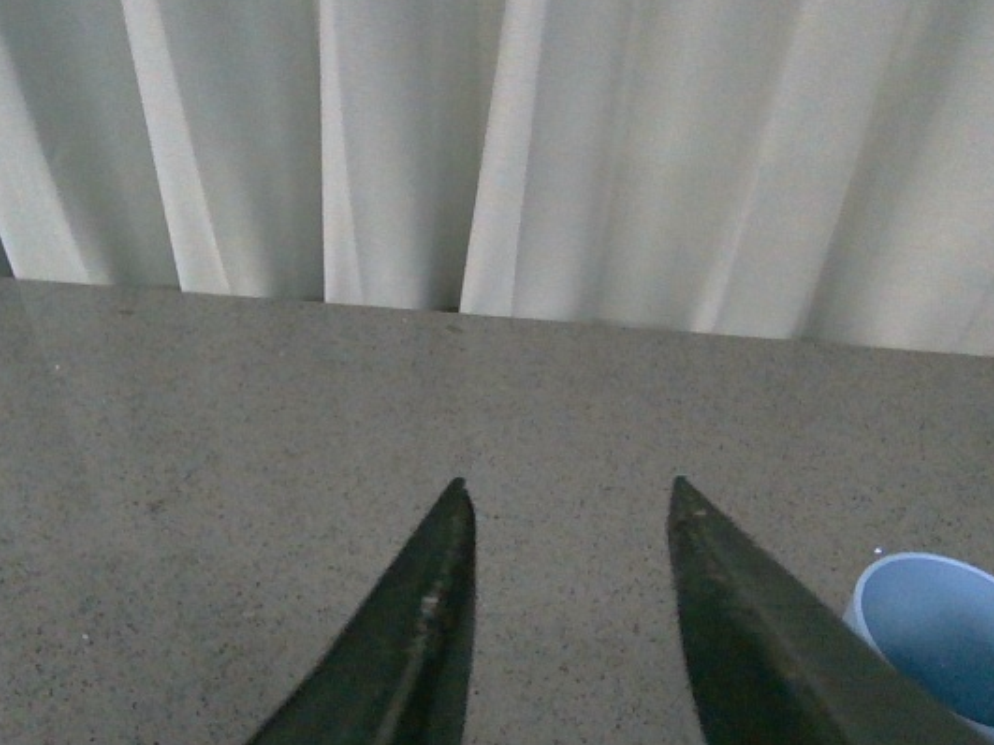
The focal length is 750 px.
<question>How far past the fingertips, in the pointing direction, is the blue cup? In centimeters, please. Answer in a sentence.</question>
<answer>That'd be 13.7 centimeters.</answer>
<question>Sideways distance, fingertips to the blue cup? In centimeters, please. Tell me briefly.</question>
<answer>Should be 18.4 centimeters right.</answer>
